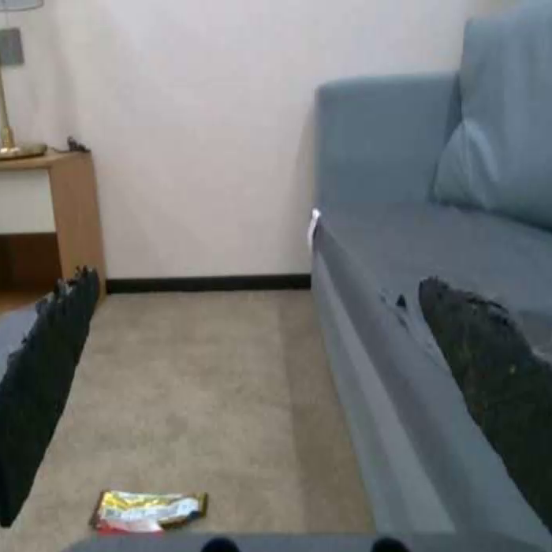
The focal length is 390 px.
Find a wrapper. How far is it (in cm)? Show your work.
Location: (148, 512)
Edges: (96, 511), (204, 513)
Size in the image = √((204 - 96)² + (513 - 511)²) = 108 px
True size ≈ 19.9 cm
Depth = focal length × true size / size in the image = 390 × 19.9 / 108 = 71.9 cm
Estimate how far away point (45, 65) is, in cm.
141.1
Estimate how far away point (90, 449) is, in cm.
85.2
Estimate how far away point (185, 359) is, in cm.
115.2
